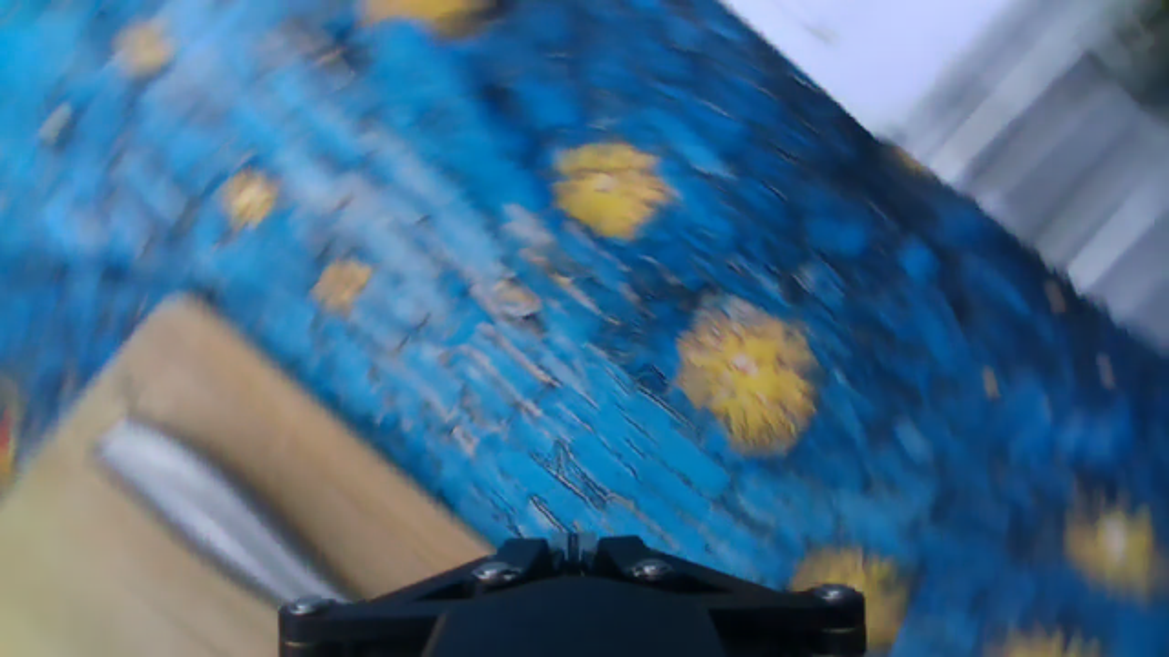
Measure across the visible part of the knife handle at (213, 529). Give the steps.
Actual size ~ 2.7 cm
Edge pixels: (196, 549), (245, 494)
Apparent size = sqrt((245 - 196)**2 + (549 - 494)**2) = 74 px
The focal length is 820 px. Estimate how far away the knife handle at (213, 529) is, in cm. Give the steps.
Depth = focal length * actual size / apparent size = 820 * 2.7 / 74 = 29.9 cm
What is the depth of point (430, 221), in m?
0.358
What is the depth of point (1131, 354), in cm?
36.2
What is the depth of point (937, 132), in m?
0.365
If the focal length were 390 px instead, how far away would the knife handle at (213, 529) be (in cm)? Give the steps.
Depth = focal length * actual size / apparent size = 390 * 2.7 / 74 = 14.2 cm
